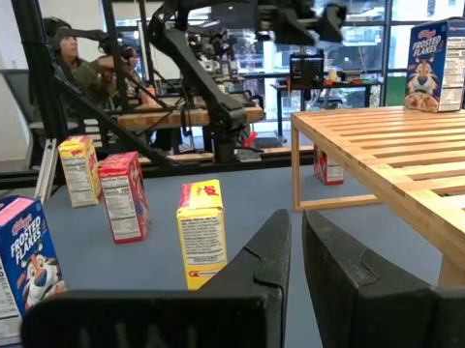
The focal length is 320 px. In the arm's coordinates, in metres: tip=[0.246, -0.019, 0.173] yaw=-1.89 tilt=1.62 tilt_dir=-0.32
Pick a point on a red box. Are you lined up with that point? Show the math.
Red box: at (125, 199)
Going straight down, the gripper lands at: (300, 293)
Offset right in the picture ≈ -0.222 m
Offset up in the picture ≈ 0.315 m
Picture right, in the arm's axes = (cos(yaw), sin(yaw)) = (cos(-1.89), sin(-1.89)) = (-0.314, -0.949)
Picture up, in the arm's axes = (-sin(yaw), cos(yaw)) = (0.949, -0.314)
Move = offset right × picture right + offset up × picture up = -0.222 × (-0.314, -0.949) + 0.315 × (0.949, -0.314) = (0.369, 0.112) m
Goal = tip + move = (0.246, -0.019) + (0.369, 0.112) = (0.615, 0.093) m
Distance to move = √(0.369² + 0.112²) = 0.386 m
Lined up (within 0.02 m)? 0.386 ≥ 0.02, so no
